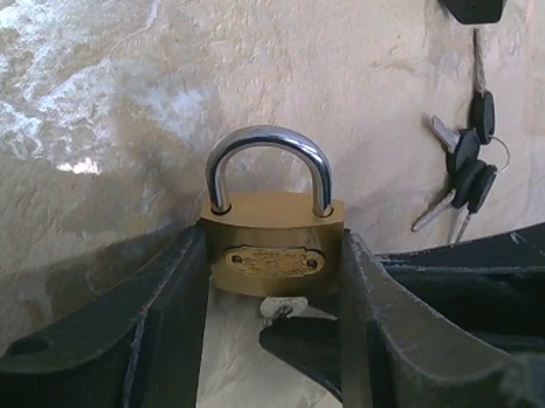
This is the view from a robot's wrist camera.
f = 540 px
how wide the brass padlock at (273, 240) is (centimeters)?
Roughly 3.7 centimeters.
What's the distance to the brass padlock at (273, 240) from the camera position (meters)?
I'd say 0.137 meters.
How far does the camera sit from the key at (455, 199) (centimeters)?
27.9 centimeters or so.
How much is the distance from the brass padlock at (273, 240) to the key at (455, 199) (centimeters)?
16.7 centimeters or so.
